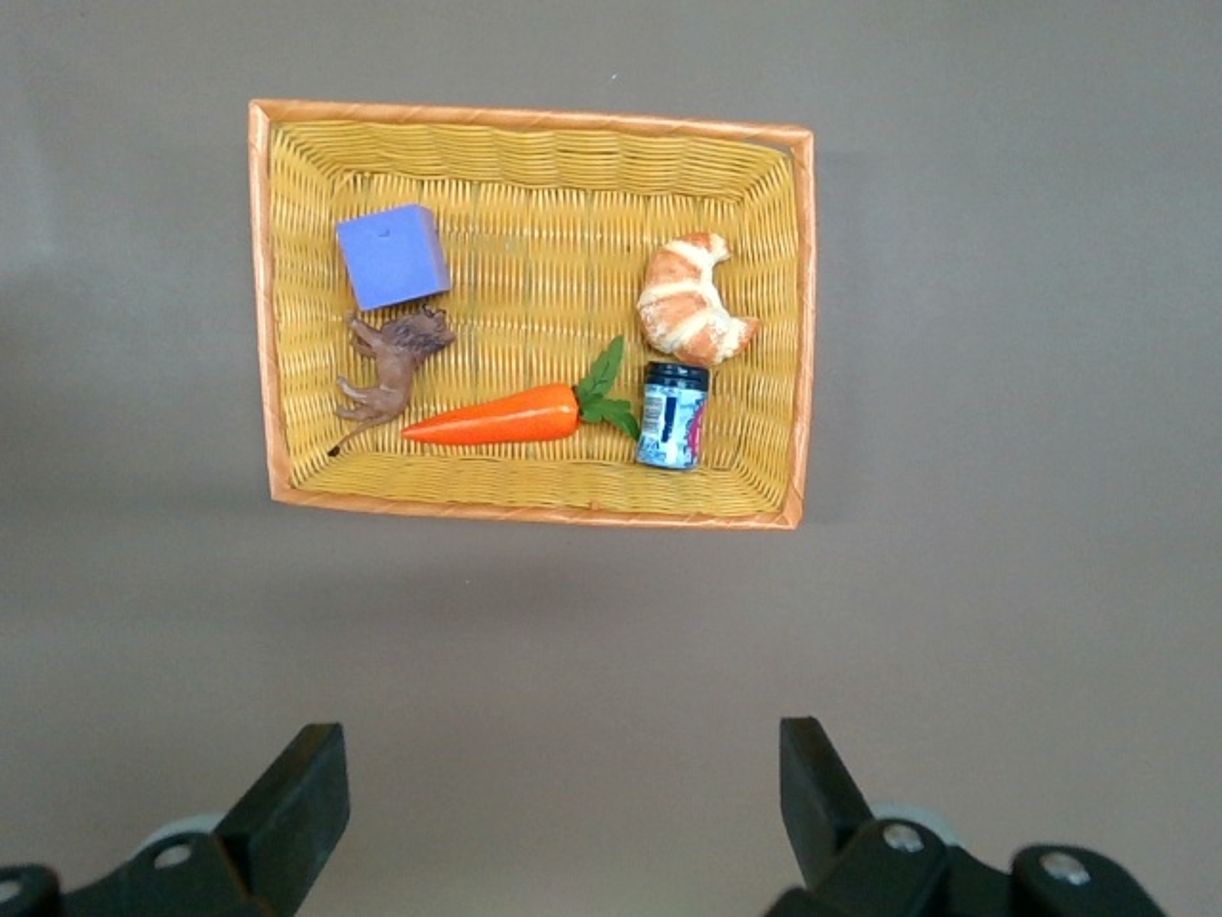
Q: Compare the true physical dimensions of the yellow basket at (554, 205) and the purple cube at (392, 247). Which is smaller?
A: purple cube
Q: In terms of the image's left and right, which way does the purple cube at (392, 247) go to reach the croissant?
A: right
